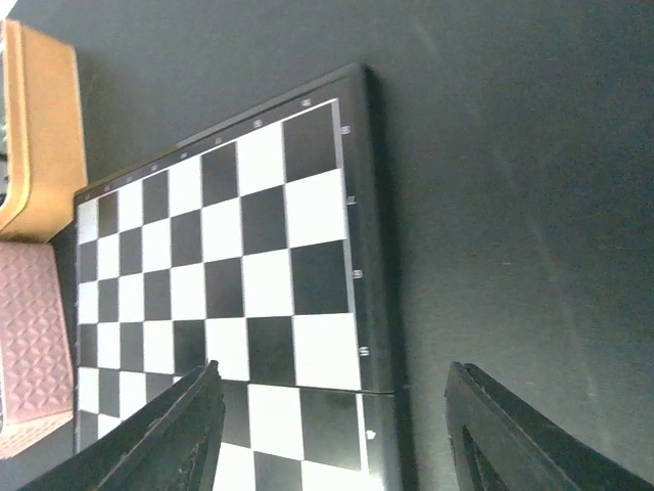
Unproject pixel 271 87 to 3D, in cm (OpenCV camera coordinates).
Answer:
(-2.9, -9.0, 22.6)

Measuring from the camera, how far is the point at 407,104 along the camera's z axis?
0.176 meters

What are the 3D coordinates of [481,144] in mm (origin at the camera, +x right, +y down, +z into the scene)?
(63, -40, 157)

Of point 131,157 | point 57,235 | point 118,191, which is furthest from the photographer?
point 57,235

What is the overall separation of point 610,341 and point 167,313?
0.725 feet

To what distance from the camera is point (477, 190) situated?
15.7 cm

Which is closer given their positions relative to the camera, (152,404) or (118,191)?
(152,404)

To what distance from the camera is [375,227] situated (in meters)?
0.166

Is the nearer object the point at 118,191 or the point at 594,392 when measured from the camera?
the point at 594,392

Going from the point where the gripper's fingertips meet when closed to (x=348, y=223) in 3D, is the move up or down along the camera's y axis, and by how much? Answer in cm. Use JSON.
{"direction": "up", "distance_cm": 4.3}

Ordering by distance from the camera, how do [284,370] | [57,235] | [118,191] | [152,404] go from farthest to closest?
1. [57,235]
2. [118,191]
3. [284,370]
4. [152,404]

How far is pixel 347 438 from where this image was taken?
0.543 ft

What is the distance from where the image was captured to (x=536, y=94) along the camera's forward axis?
146 mm

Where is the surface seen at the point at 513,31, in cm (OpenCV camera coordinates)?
(7.3, -8.3, 15.2)

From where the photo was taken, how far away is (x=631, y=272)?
12.7cm

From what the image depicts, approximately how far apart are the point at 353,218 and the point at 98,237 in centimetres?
22.5

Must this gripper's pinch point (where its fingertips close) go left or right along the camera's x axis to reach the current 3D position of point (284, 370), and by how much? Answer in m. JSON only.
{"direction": "left", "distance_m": 0.021}

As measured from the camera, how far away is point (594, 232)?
133 millimetres

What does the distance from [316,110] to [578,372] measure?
148 mm

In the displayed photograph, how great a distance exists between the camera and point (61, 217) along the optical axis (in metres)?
0.352

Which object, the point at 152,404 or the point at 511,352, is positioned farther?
the point at 511,352

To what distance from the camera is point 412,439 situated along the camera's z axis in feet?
0.538

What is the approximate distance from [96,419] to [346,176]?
260mm

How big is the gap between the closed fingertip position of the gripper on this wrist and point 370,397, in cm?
7.3

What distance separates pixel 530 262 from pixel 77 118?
0.395 metres

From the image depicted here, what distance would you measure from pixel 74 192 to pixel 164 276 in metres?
0.170

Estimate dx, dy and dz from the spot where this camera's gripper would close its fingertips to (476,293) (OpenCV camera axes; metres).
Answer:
(0.057, -0.015, 0.059)
